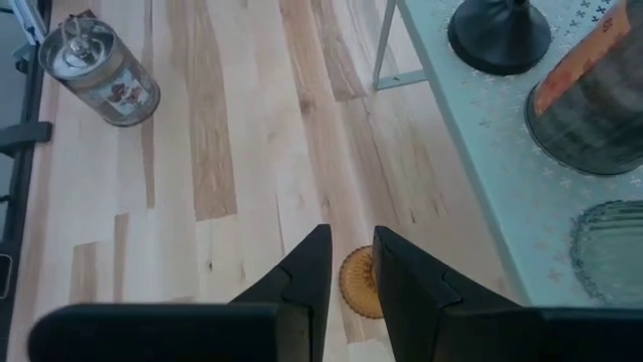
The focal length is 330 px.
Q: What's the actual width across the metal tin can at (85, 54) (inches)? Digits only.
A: 2.9
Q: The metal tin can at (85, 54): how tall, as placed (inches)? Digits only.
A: 3.6
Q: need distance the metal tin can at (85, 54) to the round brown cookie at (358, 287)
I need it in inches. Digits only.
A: 13.9
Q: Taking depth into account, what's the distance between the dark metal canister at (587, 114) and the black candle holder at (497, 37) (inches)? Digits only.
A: 3.1
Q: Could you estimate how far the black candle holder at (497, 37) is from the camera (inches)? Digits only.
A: 8.4
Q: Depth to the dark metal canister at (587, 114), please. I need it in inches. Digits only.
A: 6.6
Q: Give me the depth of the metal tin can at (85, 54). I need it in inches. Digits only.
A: 12.6
